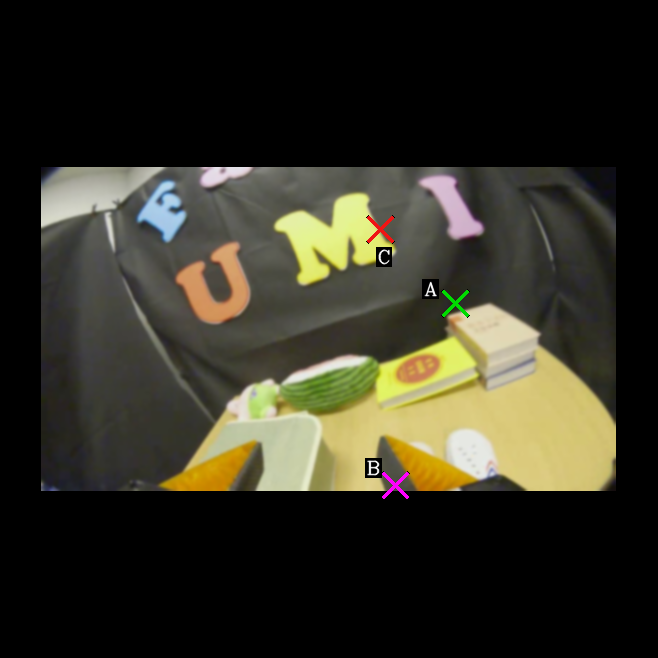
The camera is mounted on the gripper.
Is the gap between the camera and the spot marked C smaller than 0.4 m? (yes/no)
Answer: No
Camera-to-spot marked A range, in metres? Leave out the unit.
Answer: 0.732
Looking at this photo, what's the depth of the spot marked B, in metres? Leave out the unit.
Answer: 0.092
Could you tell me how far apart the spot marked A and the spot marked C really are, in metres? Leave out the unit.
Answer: 0.389
